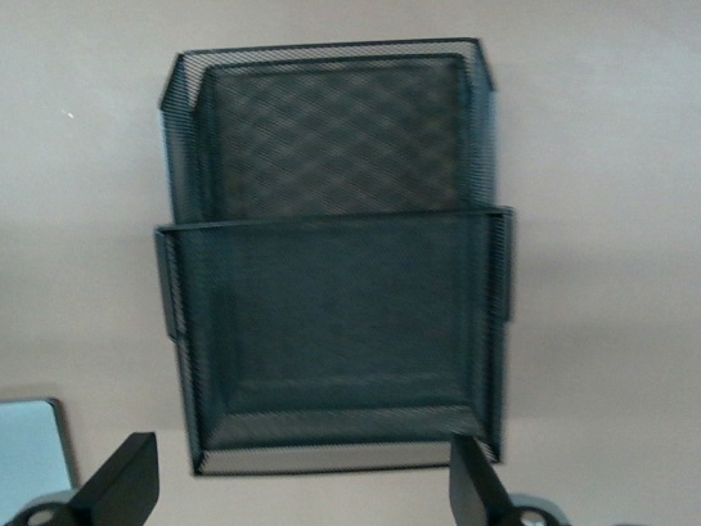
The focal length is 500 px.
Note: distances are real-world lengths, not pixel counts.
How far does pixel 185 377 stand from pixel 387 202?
250 mm

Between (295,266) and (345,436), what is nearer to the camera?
(345,436)

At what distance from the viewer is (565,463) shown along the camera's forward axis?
0.554 meters

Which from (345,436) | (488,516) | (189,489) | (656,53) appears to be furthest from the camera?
(189,489)

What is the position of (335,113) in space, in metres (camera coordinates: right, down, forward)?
(-0.015, -0.143, 0.479)

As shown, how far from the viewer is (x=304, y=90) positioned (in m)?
0.475

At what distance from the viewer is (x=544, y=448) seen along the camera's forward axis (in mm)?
550

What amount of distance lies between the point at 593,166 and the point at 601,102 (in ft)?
0.199

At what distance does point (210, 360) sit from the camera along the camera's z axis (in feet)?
1.438

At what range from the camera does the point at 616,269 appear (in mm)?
511

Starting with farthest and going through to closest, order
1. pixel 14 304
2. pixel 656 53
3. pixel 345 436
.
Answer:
pixel 14 304, pixel 656 53, pixel 345 436

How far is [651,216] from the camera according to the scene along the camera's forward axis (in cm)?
50.1

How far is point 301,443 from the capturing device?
41.0cm

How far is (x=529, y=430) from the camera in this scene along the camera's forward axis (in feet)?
1.790

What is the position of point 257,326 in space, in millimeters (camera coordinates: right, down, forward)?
(-96, 65, 512)

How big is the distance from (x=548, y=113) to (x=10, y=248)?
0.557 meters

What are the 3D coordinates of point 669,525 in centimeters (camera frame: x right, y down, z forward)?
(36.5, 30.1, 56.9)

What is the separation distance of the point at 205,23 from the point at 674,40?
441 mm

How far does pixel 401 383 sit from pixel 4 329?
1.401 feet

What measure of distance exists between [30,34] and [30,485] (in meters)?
0.480

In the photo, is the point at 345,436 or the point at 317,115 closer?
the point at 345,436

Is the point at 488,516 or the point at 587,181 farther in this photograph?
the point at 587,181

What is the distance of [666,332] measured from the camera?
1.720ft
